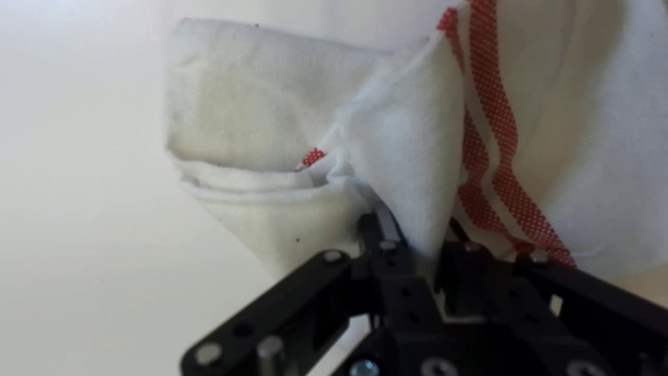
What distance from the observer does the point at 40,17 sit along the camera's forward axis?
0.179m

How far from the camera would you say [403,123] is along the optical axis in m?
0.130

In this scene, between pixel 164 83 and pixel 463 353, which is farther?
pixel 164 83

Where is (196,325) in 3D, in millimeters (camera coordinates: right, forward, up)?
(-77, 215, -76)

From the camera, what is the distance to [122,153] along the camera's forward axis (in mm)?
192

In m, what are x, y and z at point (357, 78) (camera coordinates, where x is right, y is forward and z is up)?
(0.009, 0.153, 0.044)

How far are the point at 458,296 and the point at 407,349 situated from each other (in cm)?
5.4

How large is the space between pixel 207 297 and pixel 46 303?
0.328 feet

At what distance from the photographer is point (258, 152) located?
17.0 centimetres

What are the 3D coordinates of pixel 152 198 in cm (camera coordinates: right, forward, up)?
(-9.3, 19.7, -0.5)

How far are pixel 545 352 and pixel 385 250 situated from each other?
5.8cm

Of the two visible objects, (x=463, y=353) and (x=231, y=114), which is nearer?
(x=463, y=353)

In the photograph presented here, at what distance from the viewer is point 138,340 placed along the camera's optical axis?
8.76 inches

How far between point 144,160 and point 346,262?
128 mm

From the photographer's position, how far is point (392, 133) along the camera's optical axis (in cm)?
13.3

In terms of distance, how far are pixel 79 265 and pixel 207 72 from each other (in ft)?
0.452

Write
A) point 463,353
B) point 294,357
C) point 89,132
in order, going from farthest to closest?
1. point 89,132
2. point 294,357
3. point 463,353

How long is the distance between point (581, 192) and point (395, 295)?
0.104 meters

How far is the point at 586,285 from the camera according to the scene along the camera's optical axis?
0.358 ft

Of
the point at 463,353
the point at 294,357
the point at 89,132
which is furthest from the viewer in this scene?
the point at 89,132

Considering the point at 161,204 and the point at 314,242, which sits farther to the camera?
the point at 161,204

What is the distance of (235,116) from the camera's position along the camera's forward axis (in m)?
0.167

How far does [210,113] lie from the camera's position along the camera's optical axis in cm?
16.7
